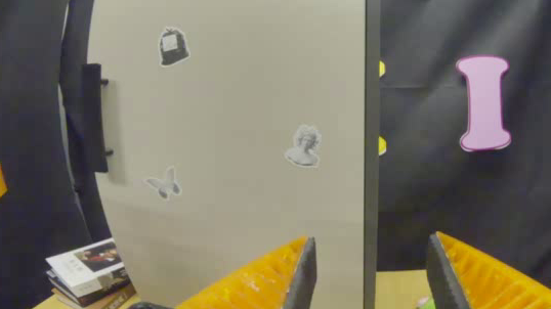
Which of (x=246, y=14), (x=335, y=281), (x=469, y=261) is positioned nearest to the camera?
(x=469, y=261)

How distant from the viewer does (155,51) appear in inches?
13.79

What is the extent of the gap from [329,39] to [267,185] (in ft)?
0.623

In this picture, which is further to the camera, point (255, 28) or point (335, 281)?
point (335, 281)

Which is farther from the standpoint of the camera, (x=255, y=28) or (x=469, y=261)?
(x=255, y=28)

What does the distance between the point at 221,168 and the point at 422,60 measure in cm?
72.1

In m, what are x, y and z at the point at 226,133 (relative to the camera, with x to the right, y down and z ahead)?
(-0.054, -0.025, 0.358)

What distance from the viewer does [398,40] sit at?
83.1 centimetres

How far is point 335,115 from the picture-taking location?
33.4 centimetres

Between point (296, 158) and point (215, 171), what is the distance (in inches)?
3.72

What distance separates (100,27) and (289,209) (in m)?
0.347

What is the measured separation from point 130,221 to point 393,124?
721 millimetres

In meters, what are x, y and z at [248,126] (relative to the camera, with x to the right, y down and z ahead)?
(-0.030, -0.033, 0.352)

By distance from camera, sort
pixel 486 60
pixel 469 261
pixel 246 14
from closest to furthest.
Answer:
pixel 469 261 < pixel 246 14 < pixel 486 60

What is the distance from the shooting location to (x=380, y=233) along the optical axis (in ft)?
2.974

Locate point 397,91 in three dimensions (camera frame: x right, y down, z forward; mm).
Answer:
(336, -197, 852)

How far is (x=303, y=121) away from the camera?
341 mm

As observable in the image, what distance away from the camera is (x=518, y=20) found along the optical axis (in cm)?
69.3

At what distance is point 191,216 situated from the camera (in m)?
0.393

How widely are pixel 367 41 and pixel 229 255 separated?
0.328m

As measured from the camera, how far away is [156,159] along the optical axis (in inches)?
14.98

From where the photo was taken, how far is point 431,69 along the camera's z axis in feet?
2.674

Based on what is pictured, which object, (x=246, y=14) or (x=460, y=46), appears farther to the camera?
(x=460, y=46)
